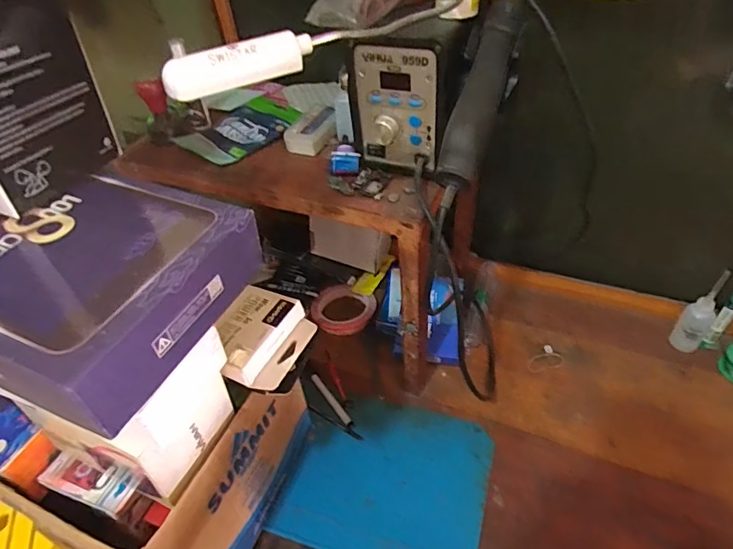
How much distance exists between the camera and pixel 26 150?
0.866 ft

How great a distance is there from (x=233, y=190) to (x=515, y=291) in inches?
18.87

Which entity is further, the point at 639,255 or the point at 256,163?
the point at 639,255

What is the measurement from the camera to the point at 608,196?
0.778m

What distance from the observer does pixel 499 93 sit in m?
0.399

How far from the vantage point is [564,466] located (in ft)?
1.840

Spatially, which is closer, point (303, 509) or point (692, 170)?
point (303, 509)

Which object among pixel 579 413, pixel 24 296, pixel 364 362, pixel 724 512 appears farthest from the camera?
pixel 364 362

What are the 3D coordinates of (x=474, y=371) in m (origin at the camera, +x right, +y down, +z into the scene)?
(0.152, 0.136, 0.665)

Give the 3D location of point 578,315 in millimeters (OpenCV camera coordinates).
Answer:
(328, 64, 732)

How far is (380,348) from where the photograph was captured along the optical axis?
718 millimetres

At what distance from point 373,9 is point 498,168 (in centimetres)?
44.1

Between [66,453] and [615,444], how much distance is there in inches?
24.26

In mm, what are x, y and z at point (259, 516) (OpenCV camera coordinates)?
(-120, 270, 528)

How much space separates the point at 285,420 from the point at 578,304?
489 mm

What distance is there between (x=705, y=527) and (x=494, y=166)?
552mm

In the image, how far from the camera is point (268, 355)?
42.4 cm

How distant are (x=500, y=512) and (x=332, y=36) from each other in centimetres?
51.1

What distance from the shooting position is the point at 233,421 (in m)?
0.442

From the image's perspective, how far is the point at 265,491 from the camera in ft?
1.741

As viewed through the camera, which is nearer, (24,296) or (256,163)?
(24,296)

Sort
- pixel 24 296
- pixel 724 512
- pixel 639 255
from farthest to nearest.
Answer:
pixel 639 255, pixel 724 512, pixel 24 296

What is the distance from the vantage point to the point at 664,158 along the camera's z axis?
0.737 metres
